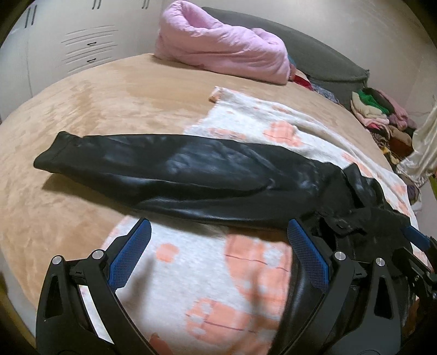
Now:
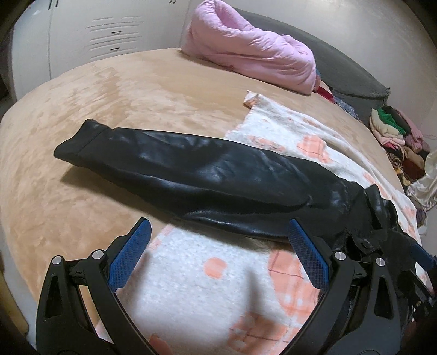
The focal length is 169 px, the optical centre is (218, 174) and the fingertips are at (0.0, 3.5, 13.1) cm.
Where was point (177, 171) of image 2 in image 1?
[135, 167]
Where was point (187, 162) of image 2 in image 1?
[145, 159]
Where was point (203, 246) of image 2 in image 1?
[156, 233]
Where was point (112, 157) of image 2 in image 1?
[78, 161]
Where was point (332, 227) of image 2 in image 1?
[299, 209]
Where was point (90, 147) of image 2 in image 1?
[61, 155]
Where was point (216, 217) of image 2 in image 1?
[165, 205]
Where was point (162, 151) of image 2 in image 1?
[123, 151]
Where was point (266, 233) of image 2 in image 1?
[220, 218]
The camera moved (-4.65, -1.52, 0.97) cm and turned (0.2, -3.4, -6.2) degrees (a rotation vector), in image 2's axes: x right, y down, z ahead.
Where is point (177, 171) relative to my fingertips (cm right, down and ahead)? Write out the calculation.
In image 1: (135, 167)
Lens distortion: too large to triangulate
Depth: about 18.6 cm
Right of the camera = (x - centre x) * depth / focal length = (177 - 218) * 18.6 / 169 = -4.5 cm
Down from the camera = (y - centre y) * depth / focal length = (171 - 174) * 18.6 / 169 = -0.3 cm
Offset = (right, down, depth) - fingertips = (-4.5, -0.3, 18.6) - (0.0, 3.5, 13.1) = (-4.5, -3.8, 5.5) cm
Is that point where the fingertips would close? no
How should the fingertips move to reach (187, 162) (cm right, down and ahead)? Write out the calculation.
In image 1: (145, 159)
Lens distortion: too large to triangulate
Depth: about 21.1 cm
Right of the camera = (x - centre x) * depth / focal length = (187 - 218) * 21.1 / 169 = -3.9 cm
Down from the camera = (y - centre y) * depth / focal length = (162 - 174) * 21.1 / 169 = -1.5 cm
Offset = (right, down, depth) - fingertips = (-3.9, -1.5, 21.1) - (0.0, 3.5, 13.1) = (-3.9, -5.0, 8.0) cm
Is that point where the fingertips would close? no
